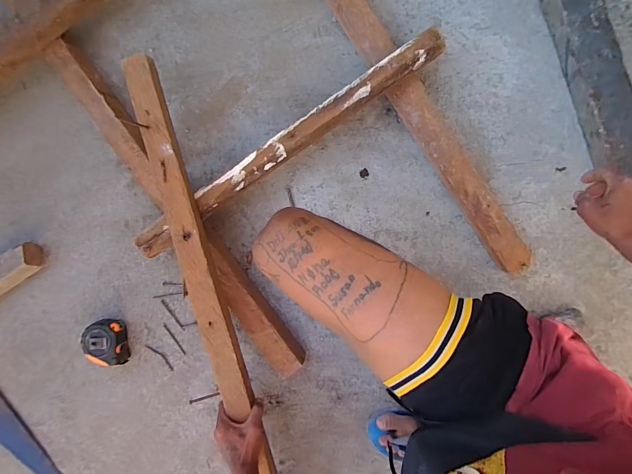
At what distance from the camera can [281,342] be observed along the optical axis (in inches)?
25.13

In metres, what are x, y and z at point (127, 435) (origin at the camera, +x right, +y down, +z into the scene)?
(-0.406, 0.426, 0.749)

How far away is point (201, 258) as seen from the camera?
1.866ft

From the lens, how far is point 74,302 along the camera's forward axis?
72.8cm

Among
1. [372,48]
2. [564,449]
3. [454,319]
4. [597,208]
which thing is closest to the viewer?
[564,449]

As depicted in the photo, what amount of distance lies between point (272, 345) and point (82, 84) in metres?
0.606

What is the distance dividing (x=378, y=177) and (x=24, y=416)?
3.158 feet

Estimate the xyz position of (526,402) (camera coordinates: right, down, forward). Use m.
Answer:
(0.216, 0.169, 0.361)

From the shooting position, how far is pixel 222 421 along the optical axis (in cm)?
59.9

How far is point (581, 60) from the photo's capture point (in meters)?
0.543

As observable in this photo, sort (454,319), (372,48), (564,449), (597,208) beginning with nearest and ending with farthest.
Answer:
(564,449) → (454,319) → (597,208) → (372,48)

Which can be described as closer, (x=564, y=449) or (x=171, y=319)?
(x=564, y=449)

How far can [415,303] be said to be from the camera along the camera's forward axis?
15.19 inches

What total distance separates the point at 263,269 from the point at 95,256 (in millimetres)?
484

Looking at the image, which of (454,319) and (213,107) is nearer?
(454,319)

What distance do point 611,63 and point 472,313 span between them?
482 mm

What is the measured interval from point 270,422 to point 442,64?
30.09 inches

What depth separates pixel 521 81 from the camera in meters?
0.594

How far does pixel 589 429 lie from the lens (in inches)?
13.30

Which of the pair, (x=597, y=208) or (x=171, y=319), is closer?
(x=597, y=208)

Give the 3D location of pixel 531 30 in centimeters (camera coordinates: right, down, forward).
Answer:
(37.8, -36.3, 58.9)

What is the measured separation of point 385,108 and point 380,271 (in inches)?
14.05

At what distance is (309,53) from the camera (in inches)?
24.90
